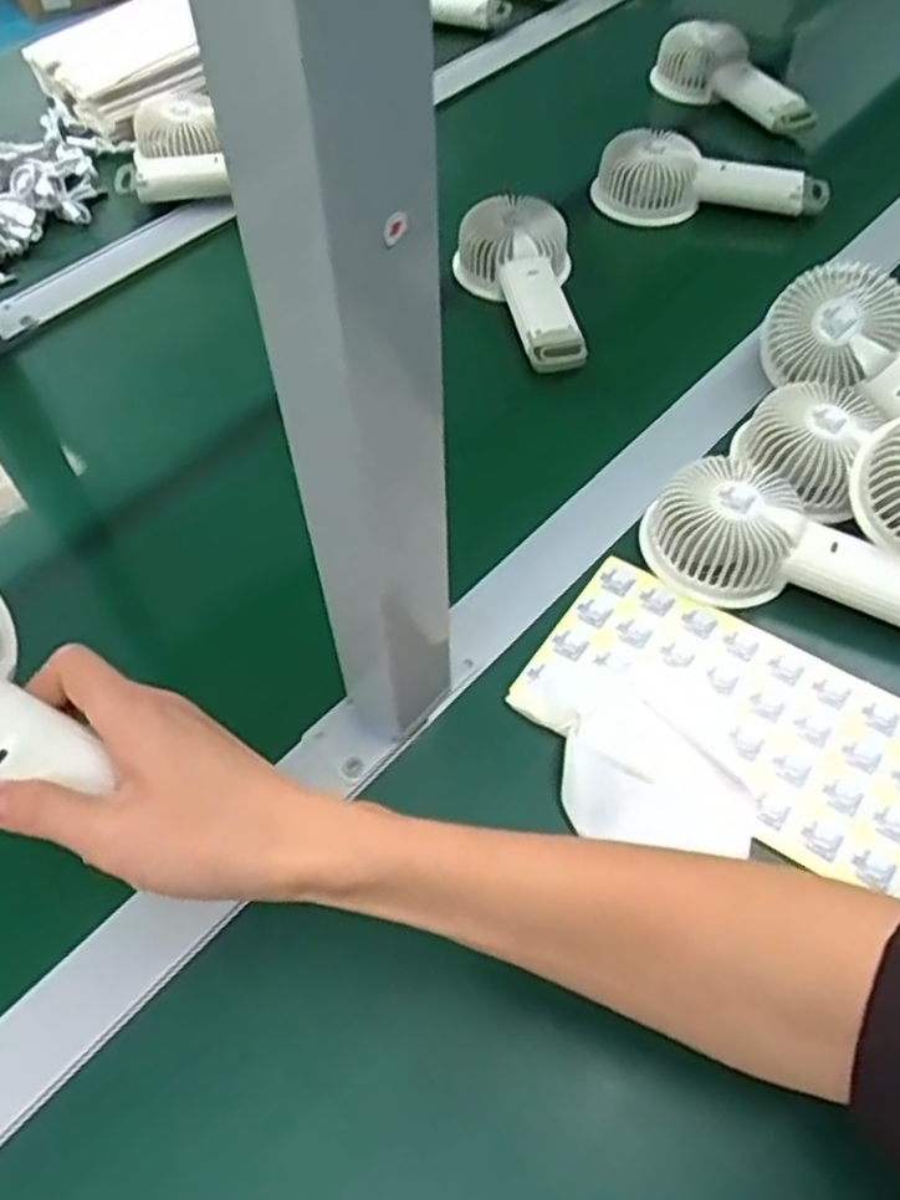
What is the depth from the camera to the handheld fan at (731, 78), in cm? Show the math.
Opposite edges: (651, 68), (816, 121)
Physical size parallel to the image plane: about 16.1 cm
Apparent size = sqrt((816 - 651)^2 + (121 - 68)^2) = 173 px
Focal length: about 880 px
Distance = focal length * physical size / apparent size = 880 * 16.1 / 173 = 81.9 cm
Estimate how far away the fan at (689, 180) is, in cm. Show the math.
Opposite edges: (590, 184), (828, 184)
Physical size parallel to the image plane: about 19.7 cm
Apparent size = 828 - 590 = 238 px
Distance = focal length * physical size / apparent size = 880 * 19.7 / 238 = 72.8 cm
